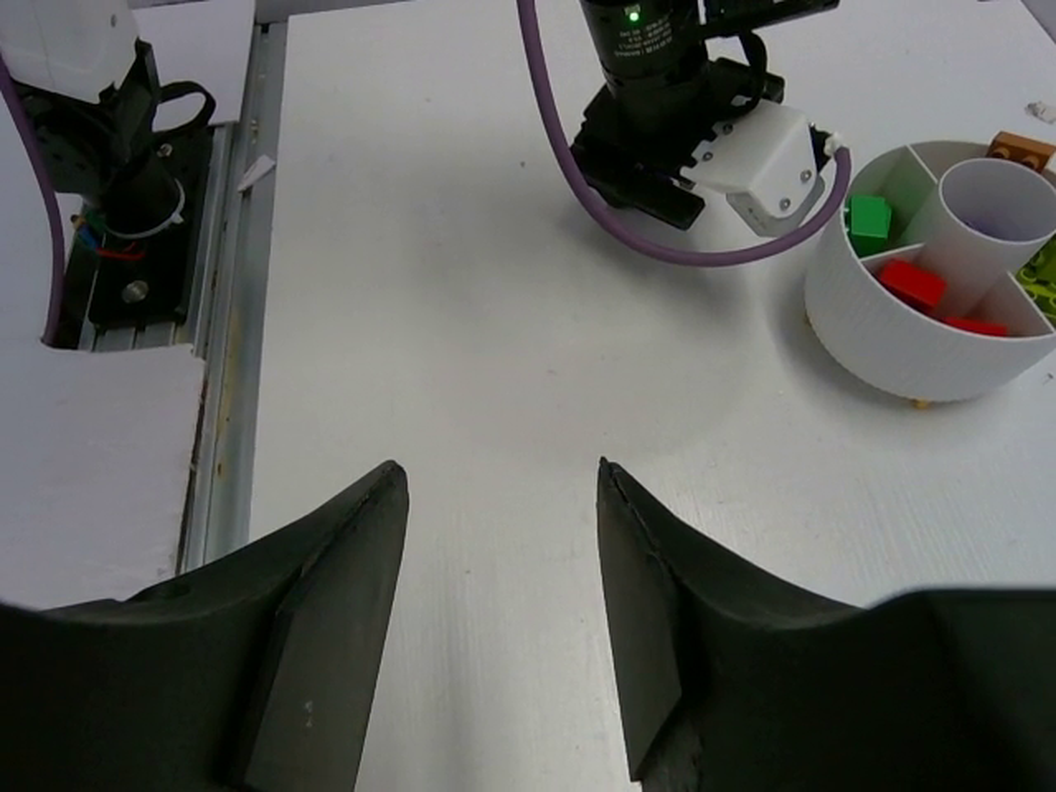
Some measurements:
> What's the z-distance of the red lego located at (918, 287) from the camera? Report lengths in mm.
354
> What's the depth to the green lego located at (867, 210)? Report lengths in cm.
38.0
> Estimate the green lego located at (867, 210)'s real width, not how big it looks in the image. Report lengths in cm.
2.4
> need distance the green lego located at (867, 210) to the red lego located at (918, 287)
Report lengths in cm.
5.9
